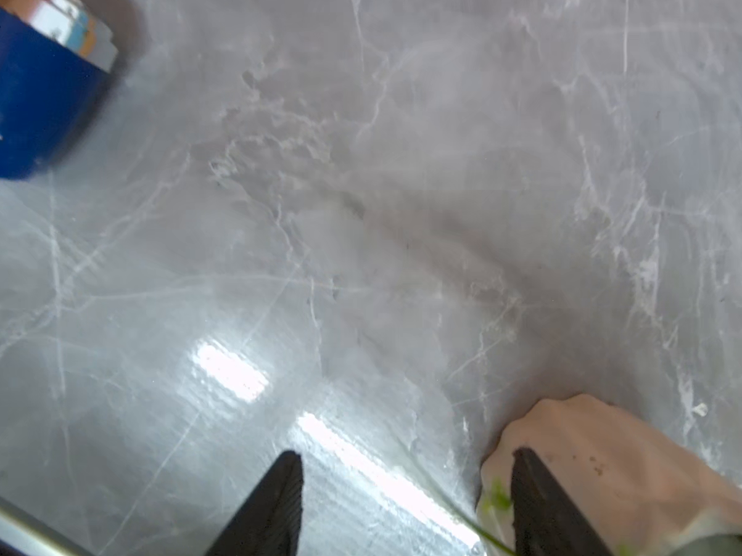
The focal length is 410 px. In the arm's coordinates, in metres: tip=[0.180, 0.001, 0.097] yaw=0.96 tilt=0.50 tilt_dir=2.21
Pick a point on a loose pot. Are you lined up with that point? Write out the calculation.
Loose pot: at (618, 470)
Going straight down, the gripper lands at: (376, 361)
Gap right in the image ≈ 0.072 m
Gap up in the image ≈ -0.019 m
Image right, in the arm's axes = (cos(yaw), sin(yaw)) = (cos(0.96), sin(0.96)) = (0.574, 0.819)
Image up, in the arm's axes = (-sin(yaw), cos(yaw)) = (-0.819, 0.574)
Move = gap right × image right + gap up × image up = 0.072 × (0.574, 0.819) + (-0.019) × (-0.819, 0.574) = (0.057, 0.048) m
New position = tip + move = (0.180, 0.001) + (0.057, 0.048) = (0.237, 0.049) m
Distance to move = √(0.057² + 0.048²) = 0.075 m
Lined up (within 0.02 m)? 0.075 ≥ 0.02, so no
